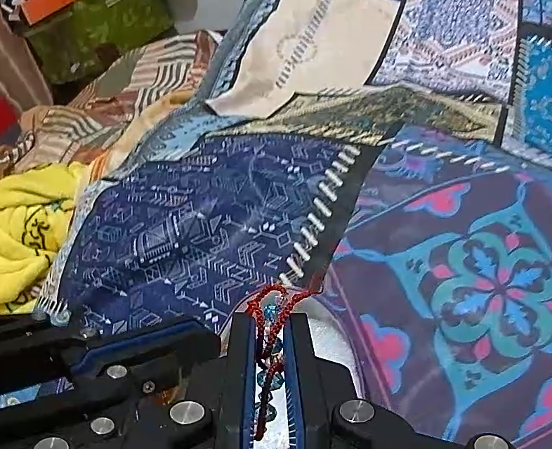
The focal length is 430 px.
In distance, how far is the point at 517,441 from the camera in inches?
6.17

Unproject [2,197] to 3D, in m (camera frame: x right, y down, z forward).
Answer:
(-0.345, -0.034, 0.470)

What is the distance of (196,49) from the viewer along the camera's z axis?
3.177ft

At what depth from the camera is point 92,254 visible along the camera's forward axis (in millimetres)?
302

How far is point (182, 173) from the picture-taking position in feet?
1.027

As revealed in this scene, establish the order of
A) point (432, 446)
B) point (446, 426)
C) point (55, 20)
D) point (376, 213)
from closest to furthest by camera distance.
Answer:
1. point (432, 446)
2. point (446, 426)
3. point (376, 213)
4. point (55, 20)

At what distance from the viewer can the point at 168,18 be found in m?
1.659

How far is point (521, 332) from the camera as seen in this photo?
176mm

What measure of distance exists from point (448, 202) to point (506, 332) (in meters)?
0.083

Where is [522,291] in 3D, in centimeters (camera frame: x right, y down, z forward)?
(12.2, 3.3, 18.8)

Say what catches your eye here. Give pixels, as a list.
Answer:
- box (331, 343)
- red bracelet (275, 312)

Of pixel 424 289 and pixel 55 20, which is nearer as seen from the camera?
pixel 424 289

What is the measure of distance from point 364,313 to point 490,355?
0.069 m

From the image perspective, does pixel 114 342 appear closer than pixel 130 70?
Yes

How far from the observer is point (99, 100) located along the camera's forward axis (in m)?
1.015

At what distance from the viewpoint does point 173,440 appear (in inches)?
2.76

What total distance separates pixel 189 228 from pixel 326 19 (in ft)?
1.380

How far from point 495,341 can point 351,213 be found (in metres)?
0.111
